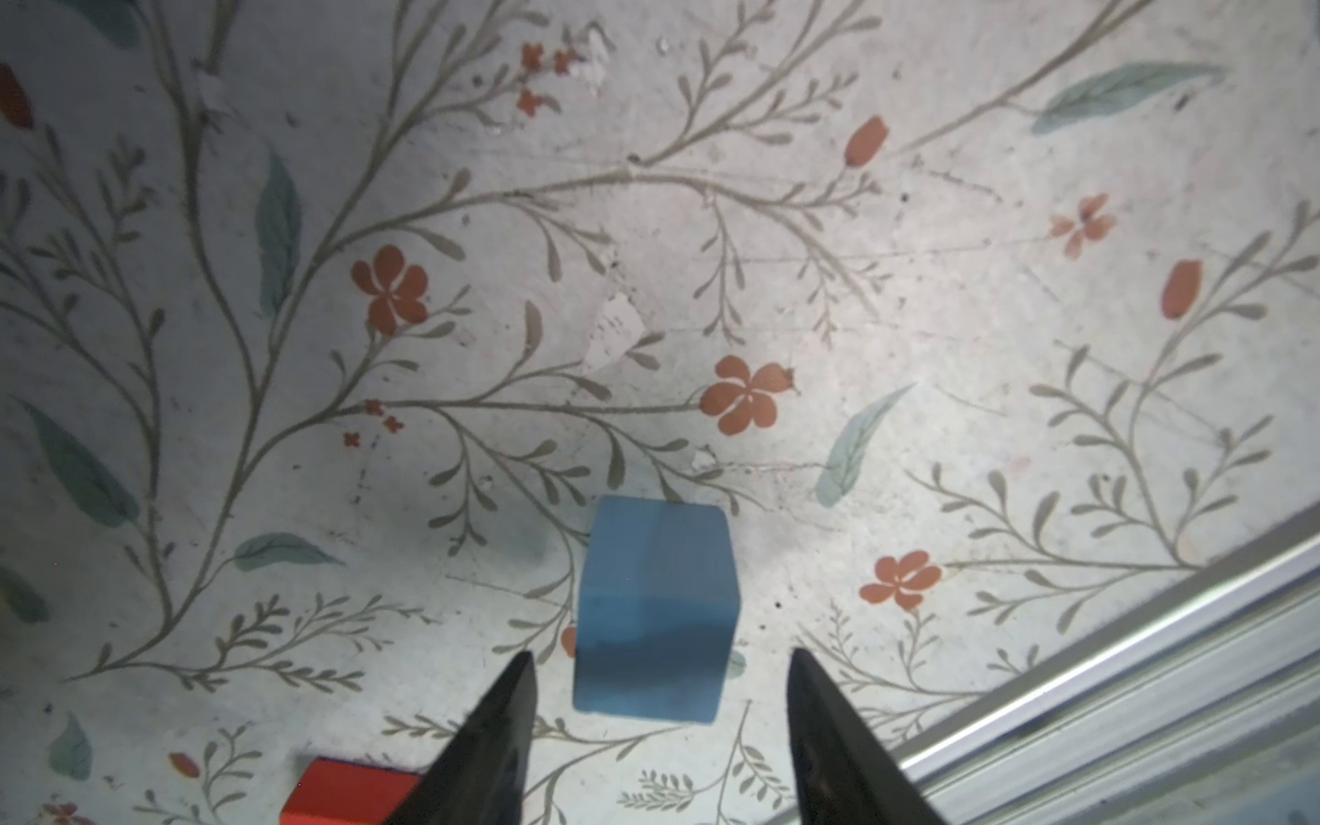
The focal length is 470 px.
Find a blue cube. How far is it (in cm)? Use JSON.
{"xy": [654, 571], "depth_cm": 8.8}
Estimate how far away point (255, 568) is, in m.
0.116
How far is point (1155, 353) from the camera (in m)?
0.096
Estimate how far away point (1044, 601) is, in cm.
12.1
